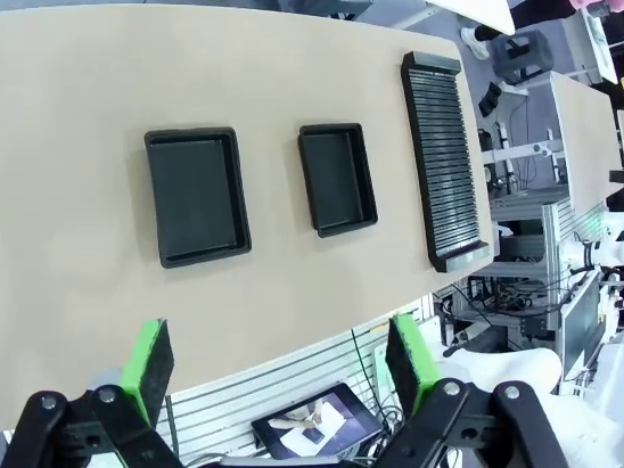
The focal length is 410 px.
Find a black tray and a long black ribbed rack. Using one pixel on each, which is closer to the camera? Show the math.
Black tray: pixel (194, 163), depth ≈ 59.9 cm
Long black ribbed rack: pixel (454, 243), depth ≈ 86.1 cm
Depths: 59.9 < 86.1
Closer: black tray
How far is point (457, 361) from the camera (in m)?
0.812
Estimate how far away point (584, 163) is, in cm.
151.1
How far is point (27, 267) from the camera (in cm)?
46.9
